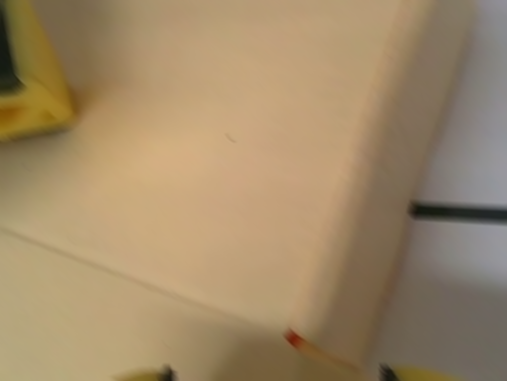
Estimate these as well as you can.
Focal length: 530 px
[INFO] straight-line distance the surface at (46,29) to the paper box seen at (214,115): 0.075 meters
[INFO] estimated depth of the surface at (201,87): 0.130 meters
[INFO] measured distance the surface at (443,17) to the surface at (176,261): 0.083 meters
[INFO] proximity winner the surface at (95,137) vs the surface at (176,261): the surface at (176,261)
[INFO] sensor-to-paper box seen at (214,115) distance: 0.125 meters
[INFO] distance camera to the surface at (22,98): 0.118 meters
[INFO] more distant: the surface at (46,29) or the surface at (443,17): the surface at (46,29)
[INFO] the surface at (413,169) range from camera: 0.132 meters
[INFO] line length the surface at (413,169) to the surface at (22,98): 0.094 meters
